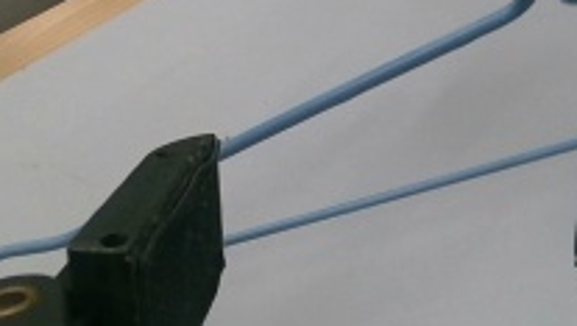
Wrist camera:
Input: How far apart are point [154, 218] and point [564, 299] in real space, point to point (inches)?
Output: About 9.3 in apart.
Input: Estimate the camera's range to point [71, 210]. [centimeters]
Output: Its depth is about 33.4 cm.
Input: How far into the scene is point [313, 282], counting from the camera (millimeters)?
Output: I'd say 283 mm.
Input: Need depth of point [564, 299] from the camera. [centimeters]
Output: The camera is 26.0 cm from point [564, 299].
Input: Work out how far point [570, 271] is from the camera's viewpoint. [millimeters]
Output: The camera is 269 mm from point [570, 271].
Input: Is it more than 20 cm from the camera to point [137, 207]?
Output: Nope
